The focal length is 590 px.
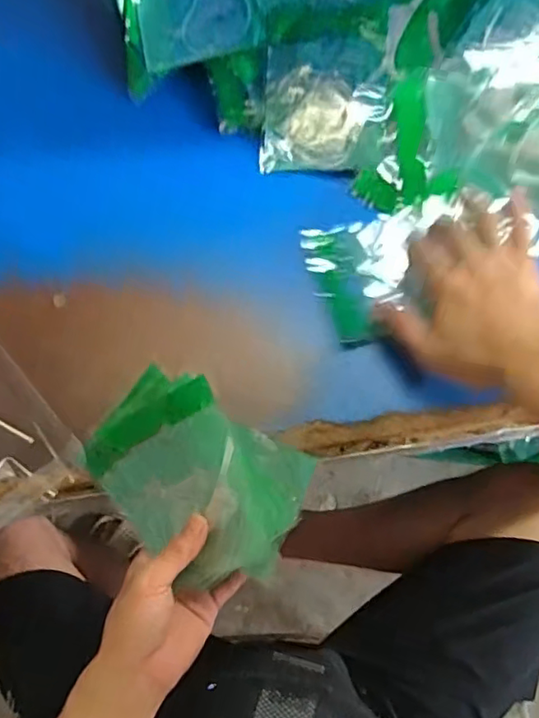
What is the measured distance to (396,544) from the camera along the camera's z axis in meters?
0.65

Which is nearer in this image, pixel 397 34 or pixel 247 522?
pixel 247 522

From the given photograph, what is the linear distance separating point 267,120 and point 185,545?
38.2cm

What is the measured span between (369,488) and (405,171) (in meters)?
0.73

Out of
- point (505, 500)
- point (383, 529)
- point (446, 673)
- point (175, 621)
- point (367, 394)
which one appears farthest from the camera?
point (383, 529)

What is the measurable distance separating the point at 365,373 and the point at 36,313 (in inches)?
10.76

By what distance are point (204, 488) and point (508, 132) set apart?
0.39m

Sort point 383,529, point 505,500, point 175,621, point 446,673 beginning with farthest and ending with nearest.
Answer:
point 383,529
point 505,500
point 446,673
point 175,621

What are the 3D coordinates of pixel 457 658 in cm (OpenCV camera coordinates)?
(18.9, 30.3, 54.0)

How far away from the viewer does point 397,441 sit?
0.48m

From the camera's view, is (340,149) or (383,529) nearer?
(340,149)

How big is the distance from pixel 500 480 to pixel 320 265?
301 millimetres

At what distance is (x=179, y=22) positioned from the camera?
589 millimetres

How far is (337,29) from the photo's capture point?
0.57 meters

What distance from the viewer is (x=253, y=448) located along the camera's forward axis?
398 mm

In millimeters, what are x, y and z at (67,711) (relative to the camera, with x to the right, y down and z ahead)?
(-143, 251, 363)

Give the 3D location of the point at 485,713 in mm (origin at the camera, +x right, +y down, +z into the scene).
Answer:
(211, 346, 510)

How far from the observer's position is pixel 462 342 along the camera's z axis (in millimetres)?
438

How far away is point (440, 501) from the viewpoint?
0.64m

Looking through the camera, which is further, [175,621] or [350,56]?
[350,56]

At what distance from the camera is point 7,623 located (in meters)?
0.64

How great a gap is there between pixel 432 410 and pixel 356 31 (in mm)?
328

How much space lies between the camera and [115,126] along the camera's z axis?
0.59 meters
